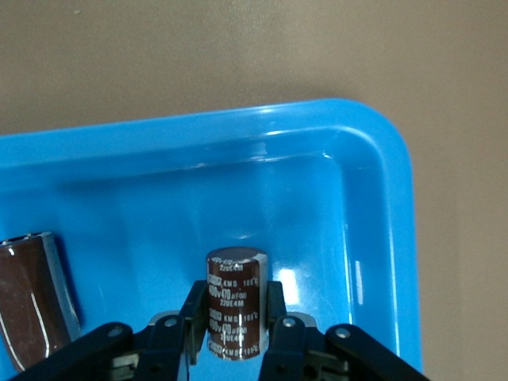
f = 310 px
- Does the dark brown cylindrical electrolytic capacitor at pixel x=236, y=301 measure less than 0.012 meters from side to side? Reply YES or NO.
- NO
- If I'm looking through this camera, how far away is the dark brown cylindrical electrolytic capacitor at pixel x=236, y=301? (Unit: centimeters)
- It's about 13.6 centimeters away.
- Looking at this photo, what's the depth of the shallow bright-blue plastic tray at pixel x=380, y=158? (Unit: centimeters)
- 13.9 centimeters or so.
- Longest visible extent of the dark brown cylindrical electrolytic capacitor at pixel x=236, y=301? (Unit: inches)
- Best guess, 2.0 inches.
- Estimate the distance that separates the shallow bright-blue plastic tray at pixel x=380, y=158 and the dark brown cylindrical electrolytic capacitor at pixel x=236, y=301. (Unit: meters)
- Close to 0.091 meters.
